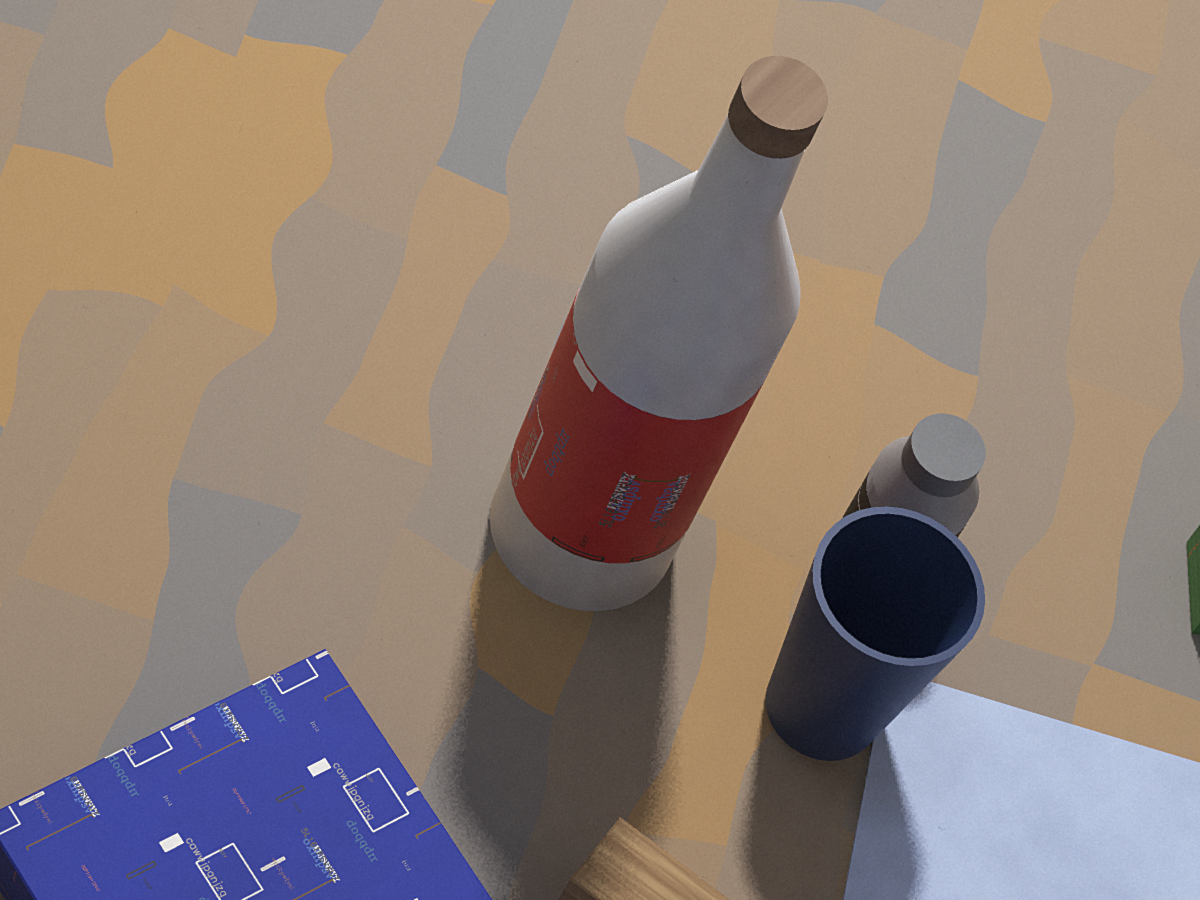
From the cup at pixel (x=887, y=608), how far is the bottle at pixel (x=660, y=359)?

18 cm

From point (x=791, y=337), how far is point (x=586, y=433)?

21 cm

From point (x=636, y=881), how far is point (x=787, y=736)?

12 cm

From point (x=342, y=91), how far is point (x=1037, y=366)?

32 cm

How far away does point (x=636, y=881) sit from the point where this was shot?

138 cm

